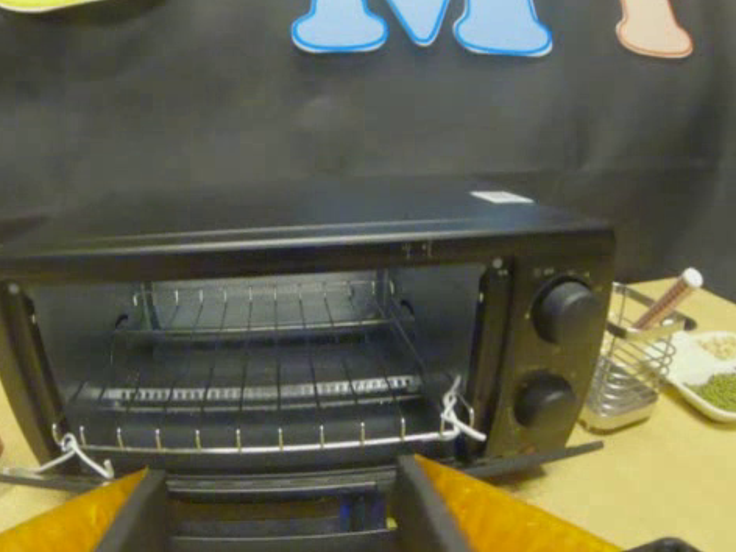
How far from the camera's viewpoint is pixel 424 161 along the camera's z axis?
1.993 ft

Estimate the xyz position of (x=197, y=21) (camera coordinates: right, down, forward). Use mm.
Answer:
(-188, -344, 493)

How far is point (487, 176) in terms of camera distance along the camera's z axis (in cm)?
62.6

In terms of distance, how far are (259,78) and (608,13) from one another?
547 mm

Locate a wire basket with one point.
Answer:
[632, 368]

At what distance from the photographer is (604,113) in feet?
2.090

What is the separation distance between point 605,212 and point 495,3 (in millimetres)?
366

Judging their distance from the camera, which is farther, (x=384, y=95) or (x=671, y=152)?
(x=671, y=152)

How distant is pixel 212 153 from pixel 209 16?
0.194 metres

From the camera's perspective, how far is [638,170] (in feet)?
2.211

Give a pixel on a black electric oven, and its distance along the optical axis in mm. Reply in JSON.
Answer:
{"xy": [281, 251], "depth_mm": 231}

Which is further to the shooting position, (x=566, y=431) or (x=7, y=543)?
(x=566, y=431)

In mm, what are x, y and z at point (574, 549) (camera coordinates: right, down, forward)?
(51, 69, 91)

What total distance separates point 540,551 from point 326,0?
2.052 feet

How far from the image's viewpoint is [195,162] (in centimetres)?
55.3

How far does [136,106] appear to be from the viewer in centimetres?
51.2

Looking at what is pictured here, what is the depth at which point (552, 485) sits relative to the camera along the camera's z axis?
31.2 centimetres

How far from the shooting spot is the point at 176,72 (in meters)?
0.510

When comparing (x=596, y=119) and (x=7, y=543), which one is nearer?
(x=7, y=543)

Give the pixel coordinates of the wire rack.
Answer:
(265, 384)
